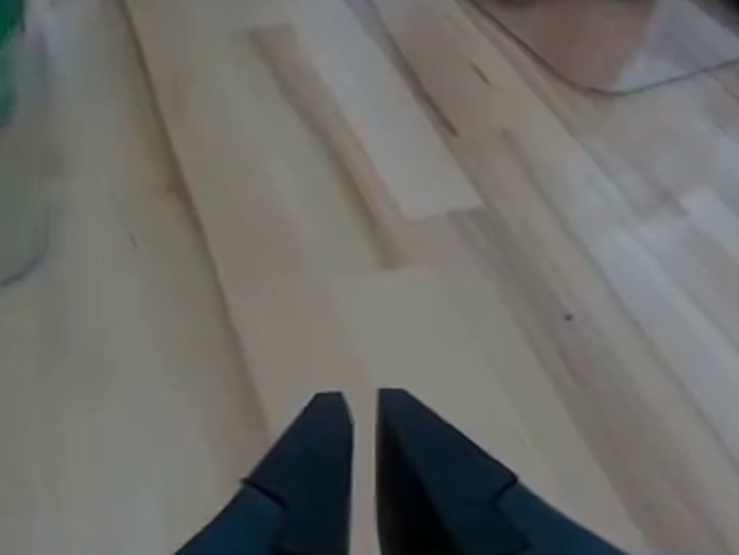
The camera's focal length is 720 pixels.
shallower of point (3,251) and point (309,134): point (3,251)
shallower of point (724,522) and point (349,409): point (349,409)
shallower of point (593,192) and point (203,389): point (203,389)
